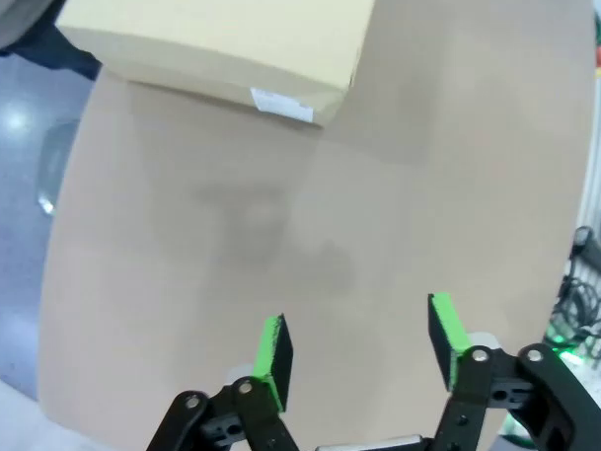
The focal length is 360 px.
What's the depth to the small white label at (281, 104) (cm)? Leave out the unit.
27.8

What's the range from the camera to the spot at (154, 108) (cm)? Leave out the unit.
32.0

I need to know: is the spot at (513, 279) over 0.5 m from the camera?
nope

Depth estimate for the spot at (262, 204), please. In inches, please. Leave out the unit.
13.1

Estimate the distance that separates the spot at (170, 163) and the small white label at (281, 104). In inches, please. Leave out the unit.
4.9

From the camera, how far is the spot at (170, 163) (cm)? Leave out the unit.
32.4

